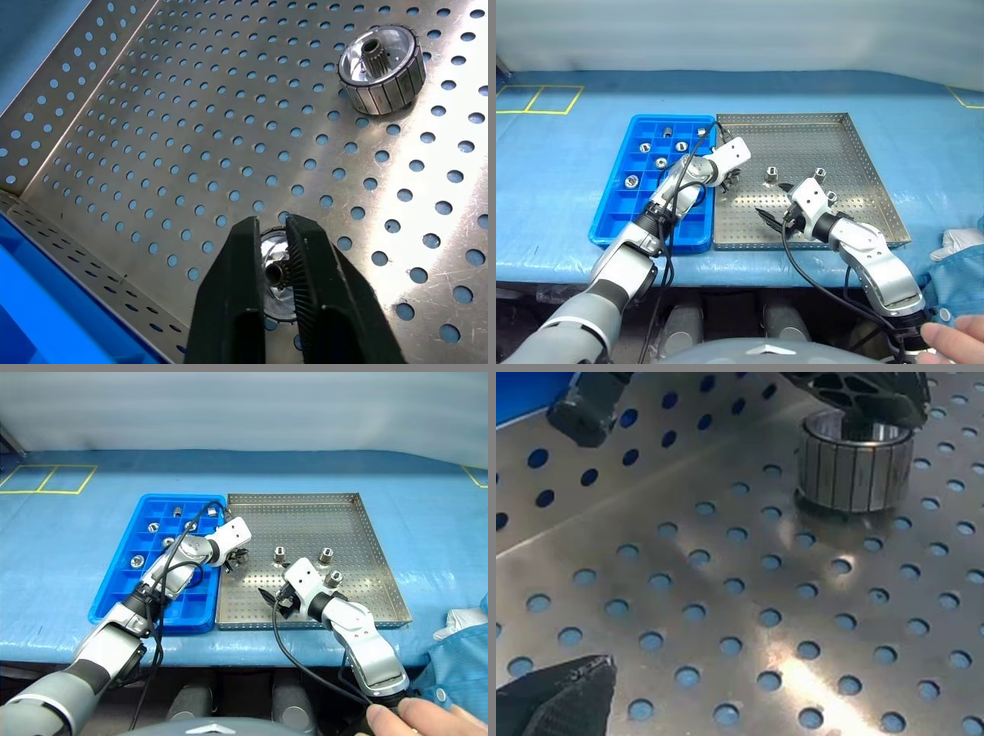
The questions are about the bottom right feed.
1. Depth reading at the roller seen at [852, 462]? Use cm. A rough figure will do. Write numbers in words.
Twenty-two centimetres.
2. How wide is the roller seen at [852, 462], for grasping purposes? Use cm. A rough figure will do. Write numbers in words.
Four centimetres.
